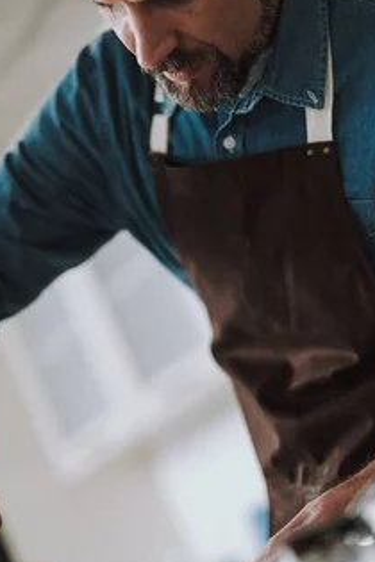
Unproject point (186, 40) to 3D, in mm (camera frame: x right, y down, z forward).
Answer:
(-1, -254, 1376)

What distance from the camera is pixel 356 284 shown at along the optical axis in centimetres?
148

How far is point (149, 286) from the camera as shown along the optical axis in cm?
474

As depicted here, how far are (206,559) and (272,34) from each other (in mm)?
4348

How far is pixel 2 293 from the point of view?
1.79 m

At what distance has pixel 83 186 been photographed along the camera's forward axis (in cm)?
176

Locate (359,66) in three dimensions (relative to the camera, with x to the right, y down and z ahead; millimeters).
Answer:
(191, -237, 1441)

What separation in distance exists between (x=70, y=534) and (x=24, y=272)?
3.85m

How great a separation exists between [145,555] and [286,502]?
4279 mm

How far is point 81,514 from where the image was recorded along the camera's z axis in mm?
5540

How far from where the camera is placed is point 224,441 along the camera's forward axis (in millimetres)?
5279

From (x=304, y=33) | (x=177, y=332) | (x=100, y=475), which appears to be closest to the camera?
(x=304, y=33)

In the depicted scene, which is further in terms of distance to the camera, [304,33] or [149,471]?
[149,471]

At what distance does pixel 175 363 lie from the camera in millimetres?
4632

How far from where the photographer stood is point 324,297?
1.51m

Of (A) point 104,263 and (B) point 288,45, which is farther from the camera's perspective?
(A) point 104,263

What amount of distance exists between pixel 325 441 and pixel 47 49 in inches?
135

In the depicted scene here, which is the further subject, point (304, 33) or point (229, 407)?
point (229, 407)

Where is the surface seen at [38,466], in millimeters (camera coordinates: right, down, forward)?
(-626, 780, 5440)

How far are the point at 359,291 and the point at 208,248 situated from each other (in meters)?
0.22

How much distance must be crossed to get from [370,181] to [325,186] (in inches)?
2.4

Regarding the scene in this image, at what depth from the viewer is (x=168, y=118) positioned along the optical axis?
1625 mm

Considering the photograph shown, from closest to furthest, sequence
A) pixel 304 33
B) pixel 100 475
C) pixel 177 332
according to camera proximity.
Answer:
pixel 304 33, pixel 177 332, pixel 100 475
